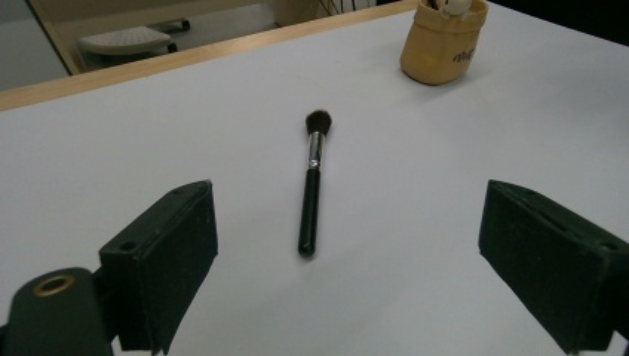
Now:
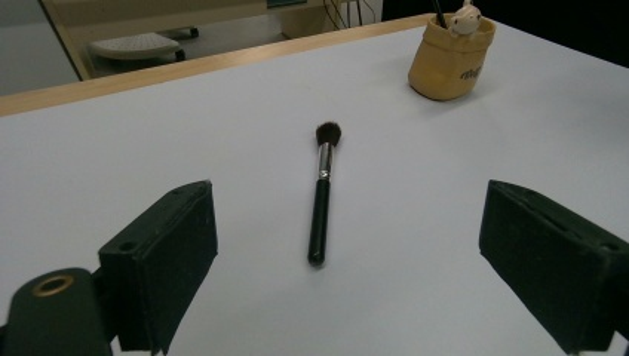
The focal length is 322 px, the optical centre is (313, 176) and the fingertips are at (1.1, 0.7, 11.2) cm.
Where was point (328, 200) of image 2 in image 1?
[319, 191]
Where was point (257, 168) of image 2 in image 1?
[247, 160]
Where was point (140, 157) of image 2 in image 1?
[129, 154]
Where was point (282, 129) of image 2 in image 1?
[272, 119]
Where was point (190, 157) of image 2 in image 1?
[181, 153]
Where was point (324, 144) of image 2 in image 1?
[313, 133]
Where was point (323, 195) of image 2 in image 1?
[313, 185]
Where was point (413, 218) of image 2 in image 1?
[406, 208]
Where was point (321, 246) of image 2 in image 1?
[311, 237]
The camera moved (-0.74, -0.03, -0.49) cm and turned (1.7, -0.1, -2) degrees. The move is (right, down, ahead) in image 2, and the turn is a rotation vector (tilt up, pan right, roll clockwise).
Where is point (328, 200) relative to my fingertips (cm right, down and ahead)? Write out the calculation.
In image 1: (319, 191)
Lens distortion: small
Without the rotation = (319, 191) rotated by (-1.7, 0.1, 2) degrees = (319, 201)
Shift in x = 319 - 328 = -9 px, too small to triangulate
Depth by eye ≈ 24.9 cm
Right of the camera = (x - centre x) · depth / focal length = (328 - 313) · 24.9 / 322 = 1.2 cm
Down from the camera = (y - centre y) · depth / focal length = (200 - 176) · 24.9 / 322 = 1.9 cm
Offset = (right, down, depth) - fingertips = (1.2, 1.9, 24.9) - (1.1, 0.7, 11.2) = (0.1, 1.2, 13.7) cm
Would the fingertips close on that exact spot? no
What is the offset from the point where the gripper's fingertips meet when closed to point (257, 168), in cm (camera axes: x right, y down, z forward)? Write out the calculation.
In image 1: (247, 160)
Lens distortion: small
Without the rotation = (247, 160) rotated by (-1.7, 0.1, 2) degrees = (248, 167)
Shift in x = 248 - 257 = -9 px, too small to triangulate
Depth by eye ≈ 28.3 cm
Right of the camera = (x - centre x) · depth / focal length = (257 - 313) · 28.3 / 322 = -4.9 cm
Down from the camera = (y - centre y) · depth / focal length = (168 - 176) · 28.3 / 322 = -0.7 cm
Offset = (right, down, depth) - fingertips = (-4.9, -0.7, 28.3) - (1.1, 0.7, 11.2) = (-6.0, -1.4, 17.1) cm
Would the fingertips close on that exact spot? no
